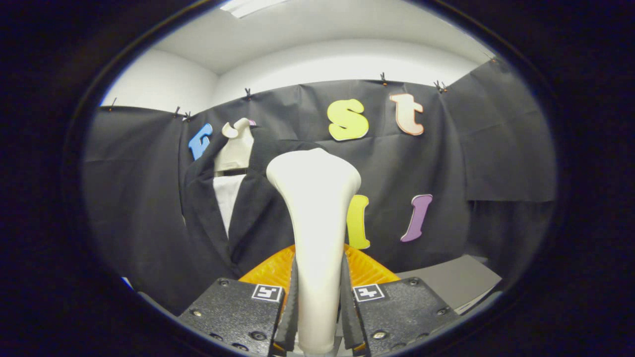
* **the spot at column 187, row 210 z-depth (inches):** 10.8
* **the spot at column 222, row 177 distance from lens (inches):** 12.0
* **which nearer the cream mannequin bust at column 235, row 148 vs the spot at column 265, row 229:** spot at column 265, row 229
